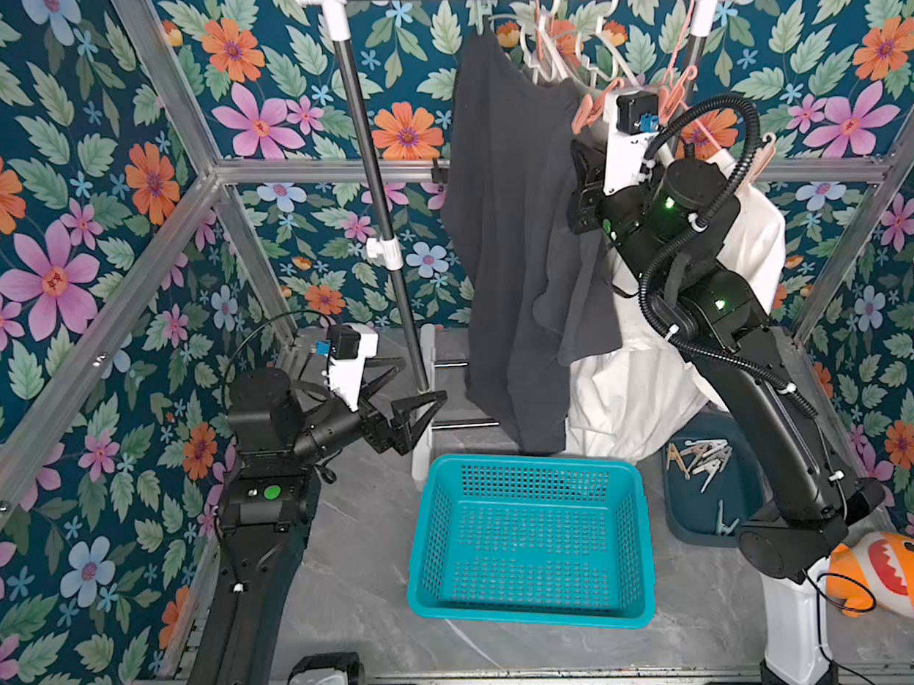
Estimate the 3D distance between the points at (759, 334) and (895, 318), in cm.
66.7
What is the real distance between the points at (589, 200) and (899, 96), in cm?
69.1
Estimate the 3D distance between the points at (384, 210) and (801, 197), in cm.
77.6
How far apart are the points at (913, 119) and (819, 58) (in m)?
0.206
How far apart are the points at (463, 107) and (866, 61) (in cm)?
62.5
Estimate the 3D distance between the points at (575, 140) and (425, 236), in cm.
53.5
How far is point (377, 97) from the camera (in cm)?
85.7
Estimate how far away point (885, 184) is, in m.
0.950
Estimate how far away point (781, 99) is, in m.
0.869
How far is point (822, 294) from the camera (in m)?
1.151
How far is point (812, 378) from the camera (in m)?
1.209
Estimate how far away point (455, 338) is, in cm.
121.4
